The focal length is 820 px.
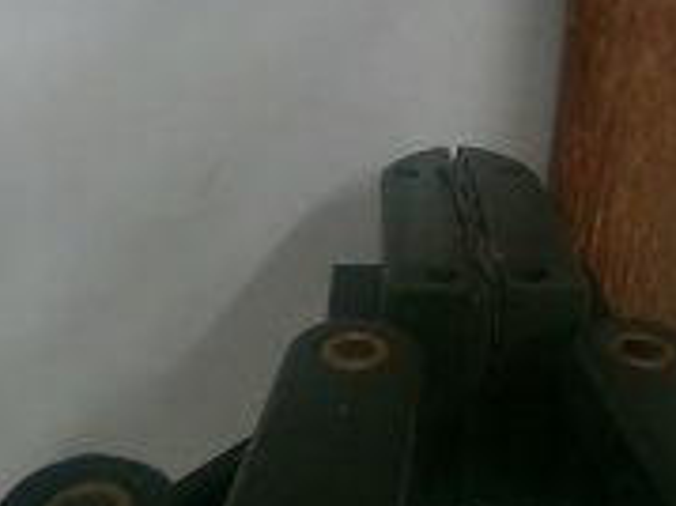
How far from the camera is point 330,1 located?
0.117 m

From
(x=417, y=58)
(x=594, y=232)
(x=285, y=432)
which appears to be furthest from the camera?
(x=417, y=58)

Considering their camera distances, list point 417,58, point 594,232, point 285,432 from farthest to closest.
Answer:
point 417,58, point 594,232, point 285,432

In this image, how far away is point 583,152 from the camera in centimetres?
8.7

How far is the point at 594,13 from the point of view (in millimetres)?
88

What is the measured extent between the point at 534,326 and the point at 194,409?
56mm

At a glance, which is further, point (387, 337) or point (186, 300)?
point (186, 300)

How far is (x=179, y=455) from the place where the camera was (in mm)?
113

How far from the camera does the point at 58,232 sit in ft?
0.387

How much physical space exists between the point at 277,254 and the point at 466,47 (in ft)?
0.130

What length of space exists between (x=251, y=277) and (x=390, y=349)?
0.158 ft

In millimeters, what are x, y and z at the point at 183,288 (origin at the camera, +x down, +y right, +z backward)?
(5, -21, -115)

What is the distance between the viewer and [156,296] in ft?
0.379

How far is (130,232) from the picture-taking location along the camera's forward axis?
0.384 ft

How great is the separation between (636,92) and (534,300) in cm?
2.8

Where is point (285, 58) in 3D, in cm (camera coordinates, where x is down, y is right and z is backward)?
(-2.8, -0.8, -11.7)

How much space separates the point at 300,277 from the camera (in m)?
0.114

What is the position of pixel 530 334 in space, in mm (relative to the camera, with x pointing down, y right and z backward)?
(7, 17, -74)

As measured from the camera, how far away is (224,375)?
114 mm

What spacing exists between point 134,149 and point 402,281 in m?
0.058

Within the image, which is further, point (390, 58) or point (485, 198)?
point (390, 58)

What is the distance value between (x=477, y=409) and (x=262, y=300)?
4.4 centimetres
